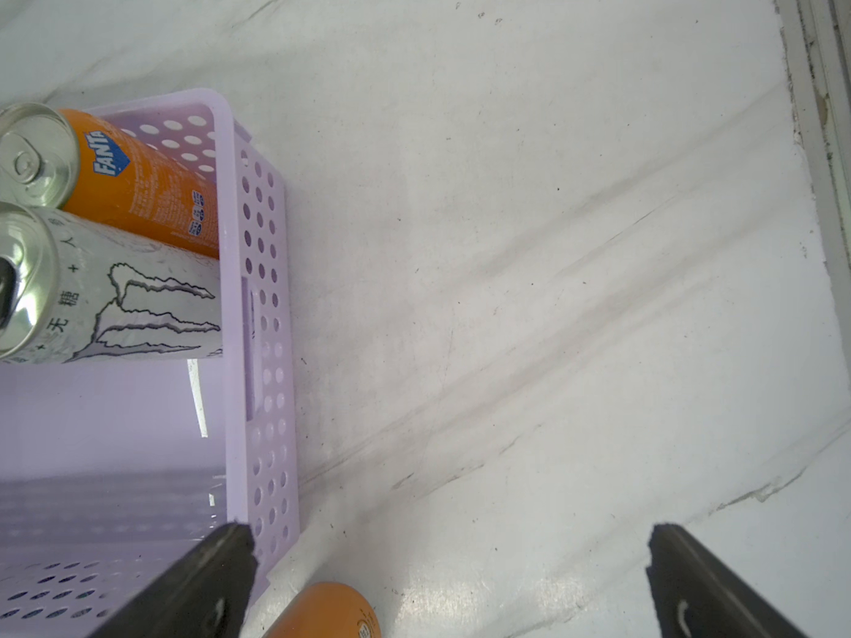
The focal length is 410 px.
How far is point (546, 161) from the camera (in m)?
0.27
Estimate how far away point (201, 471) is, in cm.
28.4
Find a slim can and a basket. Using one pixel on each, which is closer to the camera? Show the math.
Slim can: at (44, 287), depth ≈ 14.5 cm
Basket: at (56, 476), depth ≈ 29.7 cm
Compare the depths: 14.5 < 29.7
Answer: slim can
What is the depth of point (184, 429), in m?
0.29
